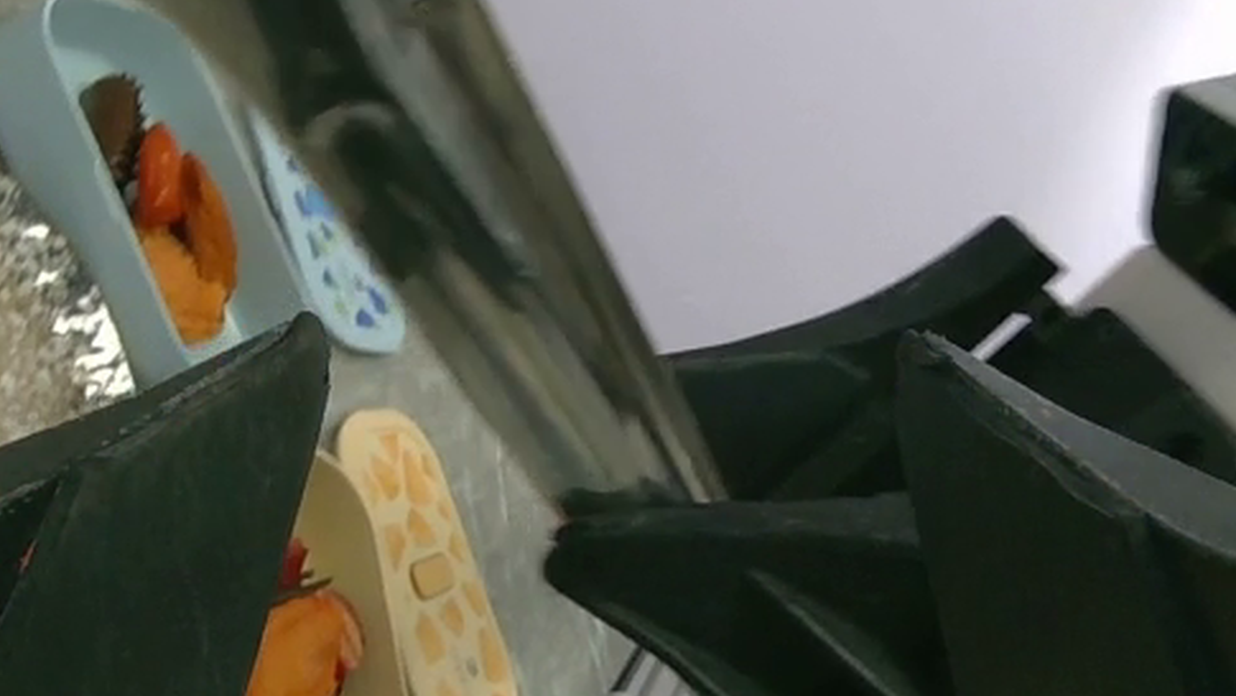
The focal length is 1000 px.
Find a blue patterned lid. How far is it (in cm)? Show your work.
Location: (332, 274)
Edges: (261, 168), (388, 352)
Size in the image = sqrt((388 - 261)^2 + (352 - 168)^2) = 224 px
Physical size ≈ 13.0 cm
Distance = focal length * physical size / size in the image = 1000 * 13.0 / 224 = 58.0 cm
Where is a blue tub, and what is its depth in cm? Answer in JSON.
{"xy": [52, 82], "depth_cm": 37.3}
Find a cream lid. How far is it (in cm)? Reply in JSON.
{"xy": [434, 592], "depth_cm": 51.9}
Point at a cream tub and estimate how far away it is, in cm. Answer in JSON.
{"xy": [383, 633], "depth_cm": 41.1}
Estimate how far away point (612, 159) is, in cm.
89.9
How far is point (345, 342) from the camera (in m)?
0.558
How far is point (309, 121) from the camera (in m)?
0.133
